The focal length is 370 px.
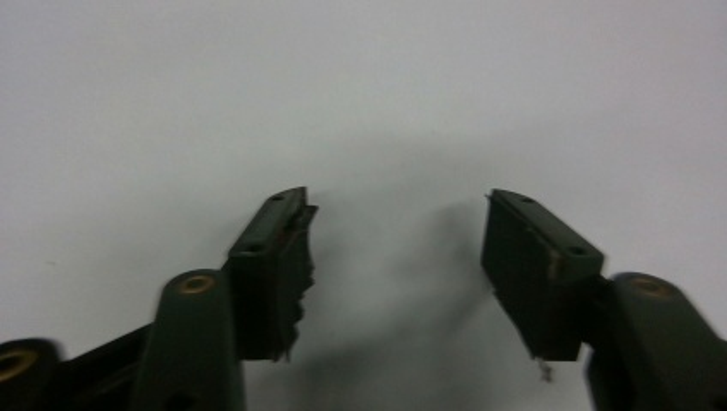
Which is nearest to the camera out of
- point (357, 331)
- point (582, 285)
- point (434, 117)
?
point (582, 285)

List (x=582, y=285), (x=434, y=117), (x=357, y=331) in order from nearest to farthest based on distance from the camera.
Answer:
1. (x=582, y=285)
2. (x=357, y=331)
3. (x=434, y=117)

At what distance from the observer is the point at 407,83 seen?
0.16 metres

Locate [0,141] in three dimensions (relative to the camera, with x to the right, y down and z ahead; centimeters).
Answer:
(-14.7, -2.6, 15.0)

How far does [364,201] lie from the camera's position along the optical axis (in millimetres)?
145

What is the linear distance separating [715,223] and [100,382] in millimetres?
198

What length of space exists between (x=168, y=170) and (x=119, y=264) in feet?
0.13

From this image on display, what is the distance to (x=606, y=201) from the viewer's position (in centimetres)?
14.3

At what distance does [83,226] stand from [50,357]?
97 millimetres

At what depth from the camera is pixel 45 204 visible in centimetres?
14.2

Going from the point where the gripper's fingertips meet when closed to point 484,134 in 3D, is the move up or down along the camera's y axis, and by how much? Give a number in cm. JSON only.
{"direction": "up", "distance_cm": 3.1}

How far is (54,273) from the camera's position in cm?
13.4

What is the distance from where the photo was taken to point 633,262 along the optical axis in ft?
0.45

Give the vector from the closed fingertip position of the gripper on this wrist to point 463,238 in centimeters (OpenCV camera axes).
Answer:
(2.8, 1.1, 2.9)

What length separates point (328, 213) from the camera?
0.471 feet

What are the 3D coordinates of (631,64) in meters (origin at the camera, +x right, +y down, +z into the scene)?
(0.116, -0.062, 0.160)

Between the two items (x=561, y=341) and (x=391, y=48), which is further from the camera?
(x=391, y=48)

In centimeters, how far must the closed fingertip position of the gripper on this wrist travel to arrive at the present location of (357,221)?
3.3

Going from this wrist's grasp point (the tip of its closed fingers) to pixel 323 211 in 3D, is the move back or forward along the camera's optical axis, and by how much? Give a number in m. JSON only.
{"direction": "forward", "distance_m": 0.032}

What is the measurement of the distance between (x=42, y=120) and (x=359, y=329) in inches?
6.11

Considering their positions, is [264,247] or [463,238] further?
[463,238]

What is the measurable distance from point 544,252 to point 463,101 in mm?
97

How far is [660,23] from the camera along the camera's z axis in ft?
0.55

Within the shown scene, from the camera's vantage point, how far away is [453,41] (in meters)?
0.16

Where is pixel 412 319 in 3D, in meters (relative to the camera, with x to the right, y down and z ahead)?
(0.017, 0.041, 0.133)

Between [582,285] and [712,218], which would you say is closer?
[582,285]

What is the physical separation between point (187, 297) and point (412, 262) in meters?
0.09
